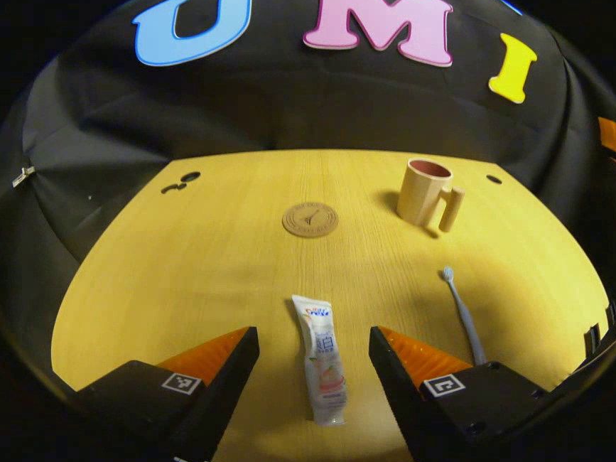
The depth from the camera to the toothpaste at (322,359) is 184 mm.
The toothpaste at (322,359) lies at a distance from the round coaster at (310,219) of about 246 mm.
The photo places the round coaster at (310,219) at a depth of 373 mm.
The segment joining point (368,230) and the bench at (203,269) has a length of 258 mm.
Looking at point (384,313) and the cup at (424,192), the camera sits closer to point (384,313).
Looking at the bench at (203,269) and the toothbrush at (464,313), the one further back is the bench.
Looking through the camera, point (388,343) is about 115 mm away.
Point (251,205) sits 407 mm from the camera.
